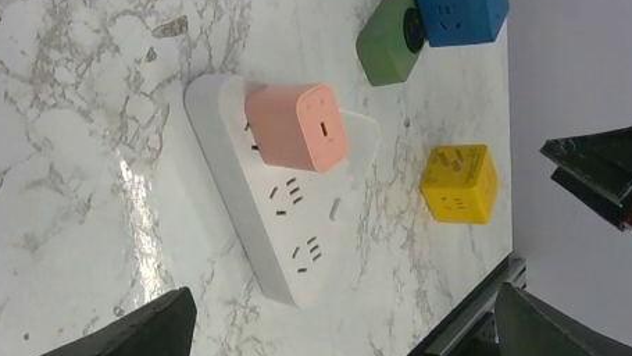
How far must I push the gripper forward so the fingertips line up with the white plastic power strip seen at [289, 214]?
0.130 m
From the fingertips, how far forward (along the gripper axis) is the green socket strip seen at [391, 38]?
0.310 m
